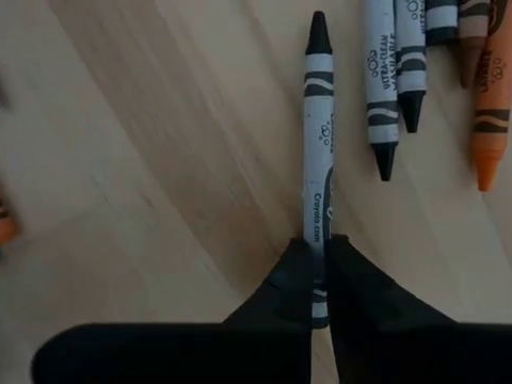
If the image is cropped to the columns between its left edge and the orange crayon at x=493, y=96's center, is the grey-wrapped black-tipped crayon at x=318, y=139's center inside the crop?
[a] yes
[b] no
[a] yes

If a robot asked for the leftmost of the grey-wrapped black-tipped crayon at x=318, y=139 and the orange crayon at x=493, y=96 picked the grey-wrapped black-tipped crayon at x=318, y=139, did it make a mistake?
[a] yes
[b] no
[b] no

